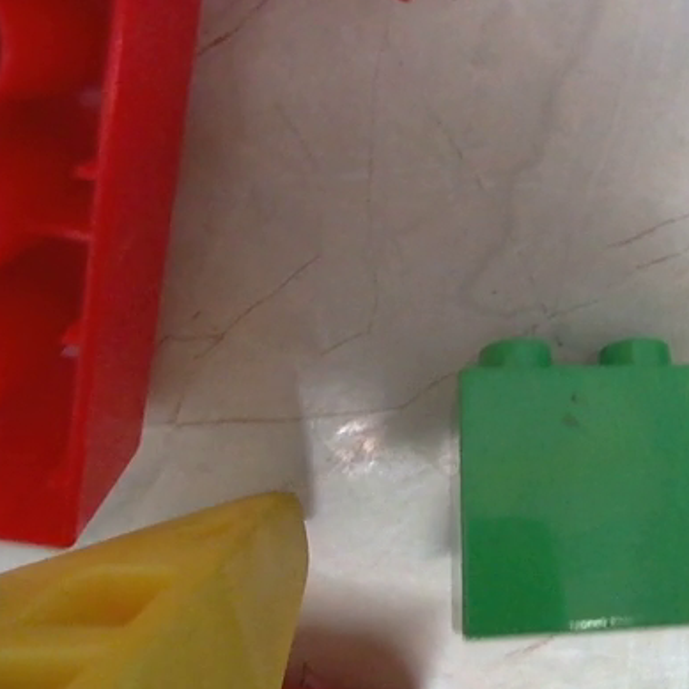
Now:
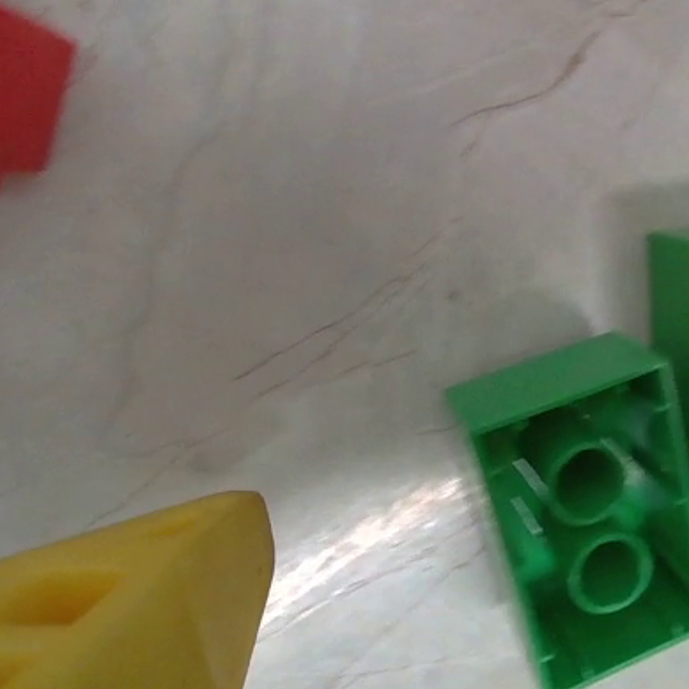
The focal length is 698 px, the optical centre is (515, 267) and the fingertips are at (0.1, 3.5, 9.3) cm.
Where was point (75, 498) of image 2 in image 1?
[424, 352]
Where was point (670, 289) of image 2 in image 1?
out of view
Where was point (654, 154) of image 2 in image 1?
out of view
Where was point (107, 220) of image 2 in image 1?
[514, 27]
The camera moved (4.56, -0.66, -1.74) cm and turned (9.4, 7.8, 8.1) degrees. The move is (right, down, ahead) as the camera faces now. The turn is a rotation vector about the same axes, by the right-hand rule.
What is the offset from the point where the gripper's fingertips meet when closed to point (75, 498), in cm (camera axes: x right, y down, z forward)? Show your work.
Same point in image 1: (424, 352)
Lens distortion: small
Without the rotation = (424, 352) rotated by (-9.4, -7.8, -8.1) degrees = (342, 495)
Shift in x = 342 − 75 = 267 px
Pixels from centre = 342 − 515 = -173 px
Depth = (focal length × move right − pixels from centre × move ahead) ÷ shift = (698 × 4.56 − (-173) × (-1.74)) ÷ 267 = (3182.88 − 301.02) ÷ 267 = 2881.86 ÷ 267 = 10.8 cm
Right of the camera = (x − centre x) × depth ÷ focal length = (75 − 515) × 10.8 ÷ 698 = -6.8 cm
Down from the camera = (y − centre y) × depth ÷ focal length = (498 − 267) × 10.8 ÷ 698 = 3.6 cm
From the fingertips = (right, down, depth) − fingertips = (-6.8, 3.6, 10.8) − (0.1, 3.5, 9.3) = (-6.9, 0.1, 1.5) cm
Is that point where the fingertips would close? no
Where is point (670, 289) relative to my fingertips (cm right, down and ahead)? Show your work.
Same point in image 1: out of view, so can't triangulate
Estimated depth ≈ 12.0 cm
Right of the camera = (x − centre x) × depth ÷ focal length = (670 − 515) × 12.0 ÷ 698 = 2.7 cm
Down from the camera = (y − centre y) × depth ÷ focal length = (289 − 267) × 12.0 ÷ 698 = 0.4 cm
From the fingertips = (right, down, depth) − fingertips = (2.7, 0.4, 12.0) − (0.1, 3.5, 9.3) = (2.6, -3.1, 2.7) cm
Is that point where the fingertips would close? no
